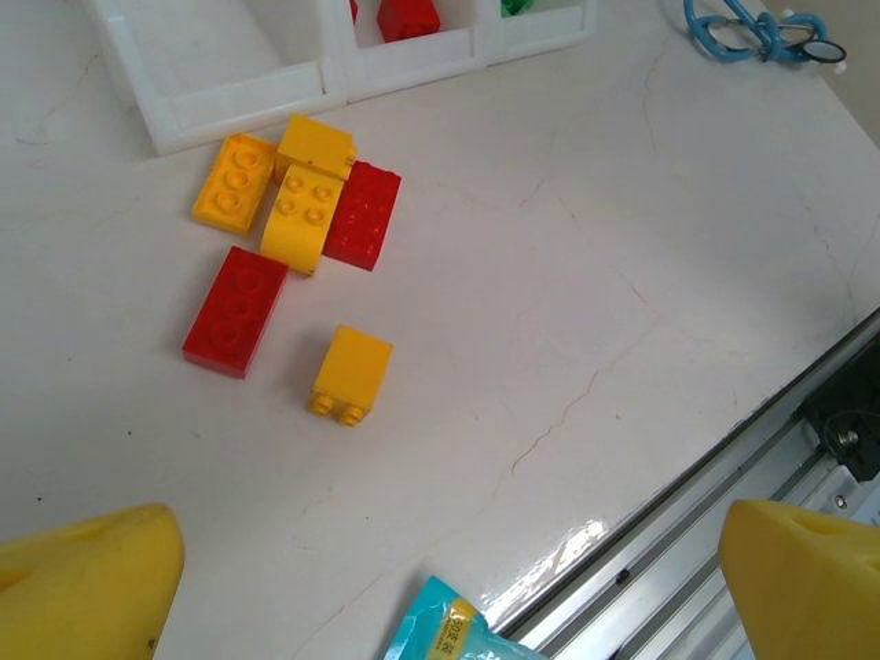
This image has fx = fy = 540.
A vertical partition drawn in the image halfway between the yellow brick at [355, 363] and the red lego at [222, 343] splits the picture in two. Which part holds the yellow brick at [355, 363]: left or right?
Right.

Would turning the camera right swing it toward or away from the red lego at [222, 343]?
Away from.

